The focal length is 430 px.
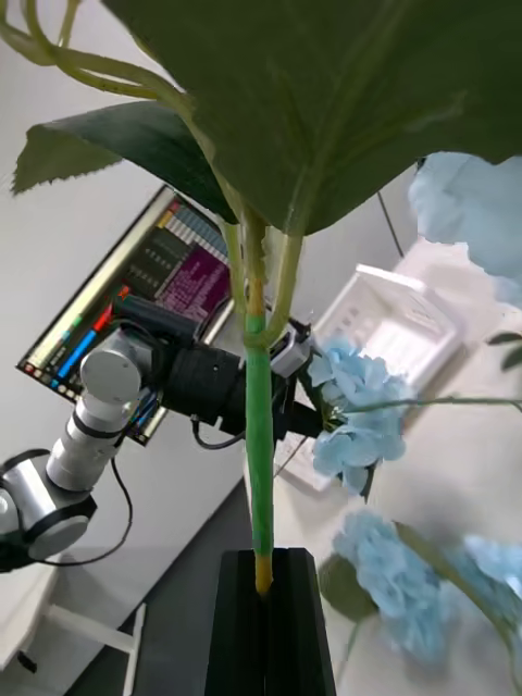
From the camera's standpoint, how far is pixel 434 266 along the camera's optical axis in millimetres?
854

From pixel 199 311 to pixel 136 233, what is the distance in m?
0.499

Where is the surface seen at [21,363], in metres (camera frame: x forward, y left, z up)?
(1.852, 1.021, -0.062)

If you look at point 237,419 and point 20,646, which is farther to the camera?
point 20,646

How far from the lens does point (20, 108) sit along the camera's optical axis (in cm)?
197.0

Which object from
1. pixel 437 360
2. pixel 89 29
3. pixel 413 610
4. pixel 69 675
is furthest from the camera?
pixel 69 675

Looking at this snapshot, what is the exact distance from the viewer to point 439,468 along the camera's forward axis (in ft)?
1.826

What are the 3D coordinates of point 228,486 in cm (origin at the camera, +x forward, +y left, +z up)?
(281.9, 17.5, -90.6)

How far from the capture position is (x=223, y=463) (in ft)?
9.009

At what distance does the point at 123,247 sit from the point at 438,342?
1.746 m

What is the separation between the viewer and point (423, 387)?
0.668 metres

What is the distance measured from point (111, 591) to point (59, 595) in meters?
0.347

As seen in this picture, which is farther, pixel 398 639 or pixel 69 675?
pixel 69 675

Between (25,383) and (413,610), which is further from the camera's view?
(25,383)

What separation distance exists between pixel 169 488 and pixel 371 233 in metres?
1.985

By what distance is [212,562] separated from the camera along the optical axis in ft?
8.330

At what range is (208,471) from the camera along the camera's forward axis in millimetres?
2745

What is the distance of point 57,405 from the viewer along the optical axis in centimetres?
235.1

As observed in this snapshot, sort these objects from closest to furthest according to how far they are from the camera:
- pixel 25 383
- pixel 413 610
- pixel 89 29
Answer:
pixel 413 610, pixel 89 29, pixel 25 383

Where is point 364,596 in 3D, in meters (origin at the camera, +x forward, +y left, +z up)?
(0.530, -0.137, -0.309)

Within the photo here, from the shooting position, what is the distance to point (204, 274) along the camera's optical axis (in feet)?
7.356

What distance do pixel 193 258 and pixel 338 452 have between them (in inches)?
75.59

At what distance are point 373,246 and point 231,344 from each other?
96.9 cm
